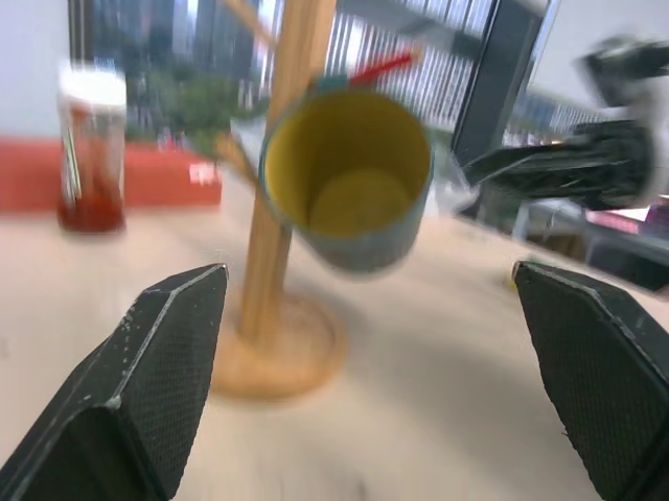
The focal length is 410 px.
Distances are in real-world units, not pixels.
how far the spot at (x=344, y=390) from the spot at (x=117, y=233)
roughly 277 mm
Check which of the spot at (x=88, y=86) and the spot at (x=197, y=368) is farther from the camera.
the spot at (x=88, y=86)
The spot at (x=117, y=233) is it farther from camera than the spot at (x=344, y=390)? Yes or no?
yes
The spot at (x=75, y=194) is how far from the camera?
roughly 369 mm
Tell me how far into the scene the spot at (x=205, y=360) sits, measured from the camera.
roughly 85 mm
